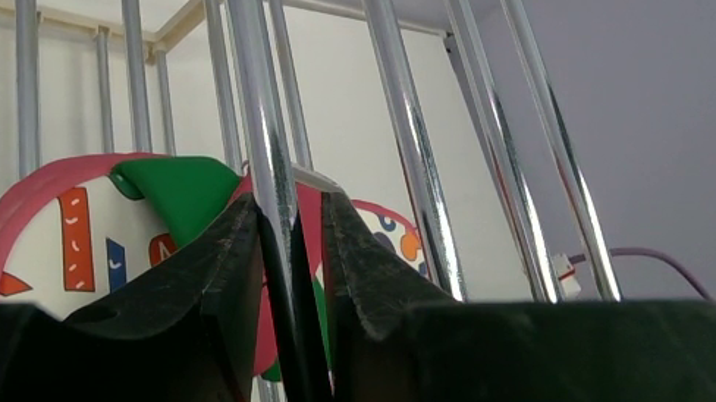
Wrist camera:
How far should you strafe to line up with the thin rod located at (418, 162) (inches)?
right: 1.5

Measured only along the gripper's pointing direction, how far away from the fingertips is the thin rod located at (418, 162) (inches)? Leave out the unit.
0.8

